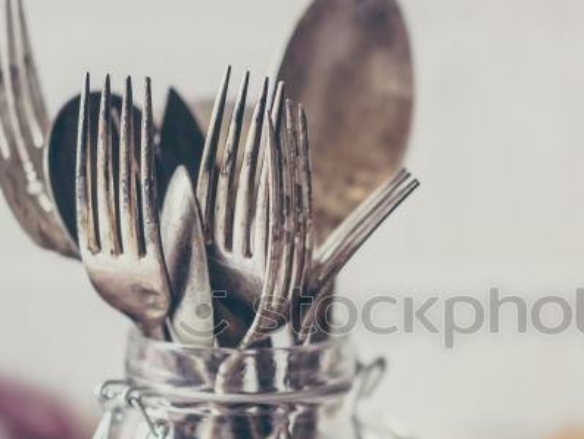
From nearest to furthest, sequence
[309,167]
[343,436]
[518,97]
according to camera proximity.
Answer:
[309,167] → [343,436] → [518,97]

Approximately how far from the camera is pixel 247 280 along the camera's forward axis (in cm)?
42

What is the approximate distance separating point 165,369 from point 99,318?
1.20 ft

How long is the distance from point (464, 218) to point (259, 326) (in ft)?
1.17

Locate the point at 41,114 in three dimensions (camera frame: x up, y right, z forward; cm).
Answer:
(4, -10, 49)

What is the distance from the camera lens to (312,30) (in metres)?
0.50

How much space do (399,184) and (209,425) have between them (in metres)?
0.11

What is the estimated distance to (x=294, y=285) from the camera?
41 centimetres

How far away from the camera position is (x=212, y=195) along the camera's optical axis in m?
0.43

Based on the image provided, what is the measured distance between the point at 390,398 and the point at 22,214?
0.38 metres

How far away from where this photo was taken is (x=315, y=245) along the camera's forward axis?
1.54ft

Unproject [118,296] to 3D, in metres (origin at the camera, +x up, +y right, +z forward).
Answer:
(-0.03, -0.06, 0.44)

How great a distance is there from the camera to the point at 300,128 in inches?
15.9

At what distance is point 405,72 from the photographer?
51 cm

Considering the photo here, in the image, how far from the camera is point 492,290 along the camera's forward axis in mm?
765

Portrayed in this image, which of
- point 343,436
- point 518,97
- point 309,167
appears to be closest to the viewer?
point 309,167

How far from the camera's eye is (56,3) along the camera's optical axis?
0.76 m

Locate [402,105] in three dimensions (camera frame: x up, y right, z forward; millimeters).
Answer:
(47, 45, 506)

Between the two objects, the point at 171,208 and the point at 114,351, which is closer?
the point at 171,208

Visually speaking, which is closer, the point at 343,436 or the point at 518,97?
the point at 343,436

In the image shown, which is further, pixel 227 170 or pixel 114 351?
pixel 114 351

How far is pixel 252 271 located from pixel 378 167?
4.3 inches

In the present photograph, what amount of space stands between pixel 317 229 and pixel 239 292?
0.08 meters
